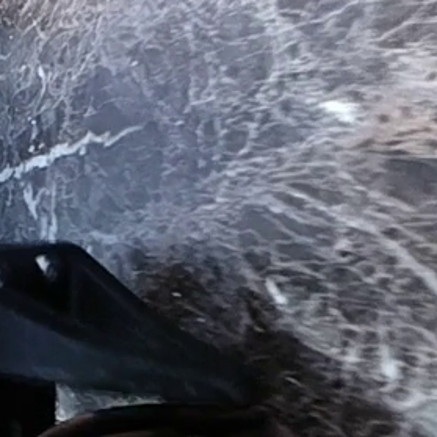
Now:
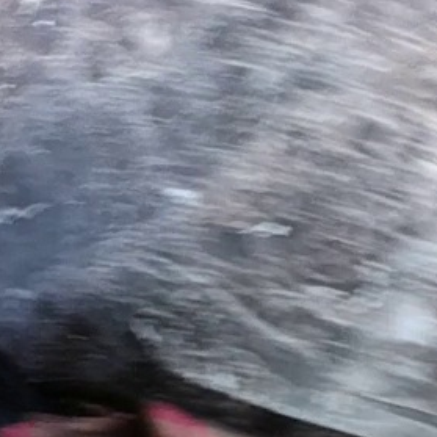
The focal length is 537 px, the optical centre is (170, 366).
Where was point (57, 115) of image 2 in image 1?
[152, 18]
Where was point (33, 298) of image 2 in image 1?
[119, 244]
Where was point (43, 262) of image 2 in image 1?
[129, 198]
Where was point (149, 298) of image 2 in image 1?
[278, 247]
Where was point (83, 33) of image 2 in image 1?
out of view
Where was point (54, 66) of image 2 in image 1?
out of view
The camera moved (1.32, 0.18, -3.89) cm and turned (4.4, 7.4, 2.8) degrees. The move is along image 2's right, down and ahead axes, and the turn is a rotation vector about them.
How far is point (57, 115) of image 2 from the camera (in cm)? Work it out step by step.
In image 1: (152, 18)
Lens distortion: too large to triangulate
Depth ≈ 17.9 cm
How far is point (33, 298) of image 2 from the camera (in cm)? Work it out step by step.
In image 1: (119, 244)
Lens distortion: small
With the camera's turn undone = (119, 244) rotated by (-4.4, -7.4, -2.8) degrees = (44, 289)
Shift in x = 44 - 33 = 11 px
Pixels from centre = 44 - 170 = -126 px
Depth = (focal length × move right - pixels from centre × move ahead) / shift = (537 × 1.32 - (-126) × (-3.89)) / 11 = (708.84 - 490.14) / 11 = 218.7 / 11 = 19.9 cm
